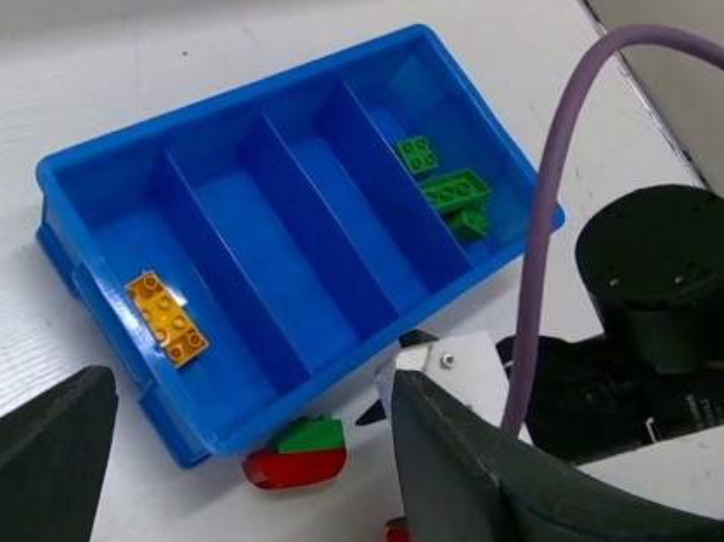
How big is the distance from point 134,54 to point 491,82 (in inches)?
14.29

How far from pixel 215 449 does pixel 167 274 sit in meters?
0.157

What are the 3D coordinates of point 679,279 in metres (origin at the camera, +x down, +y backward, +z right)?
(0.004, -0.274, 0.119)

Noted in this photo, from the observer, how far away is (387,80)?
60.3 centimetres

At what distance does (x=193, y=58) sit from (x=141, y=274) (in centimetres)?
20.6

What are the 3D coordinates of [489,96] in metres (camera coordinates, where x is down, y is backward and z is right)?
(-0.174, -0.710, 0.124)

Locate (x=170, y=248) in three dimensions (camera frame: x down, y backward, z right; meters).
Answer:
(-0.016, -0.473, -0.136)

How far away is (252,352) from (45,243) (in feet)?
0.513

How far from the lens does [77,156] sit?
1.264 feet

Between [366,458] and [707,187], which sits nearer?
[366,458]

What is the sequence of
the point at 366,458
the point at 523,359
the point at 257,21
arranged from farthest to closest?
the point at 257,21 → the point at 366,458 → the point at 523,359

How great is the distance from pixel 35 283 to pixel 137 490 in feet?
0.496

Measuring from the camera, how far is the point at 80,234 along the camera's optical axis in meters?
0.366

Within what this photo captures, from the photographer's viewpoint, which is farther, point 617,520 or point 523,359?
point 523,359

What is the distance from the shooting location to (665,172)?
0.798m

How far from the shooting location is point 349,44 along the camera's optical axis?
64.7 centimetres

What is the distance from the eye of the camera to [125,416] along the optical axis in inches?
16.45

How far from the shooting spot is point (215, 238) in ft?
1.428

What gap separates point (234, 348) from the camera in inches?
18.32

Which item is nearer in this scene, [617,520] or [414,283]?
[617,520]

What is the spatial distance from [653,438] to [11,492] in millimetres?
309

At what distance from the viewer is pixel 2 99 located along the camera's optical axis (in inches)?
18.21

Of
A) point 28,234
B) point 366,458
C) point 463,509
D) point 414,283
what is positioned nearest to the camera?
point 463,509
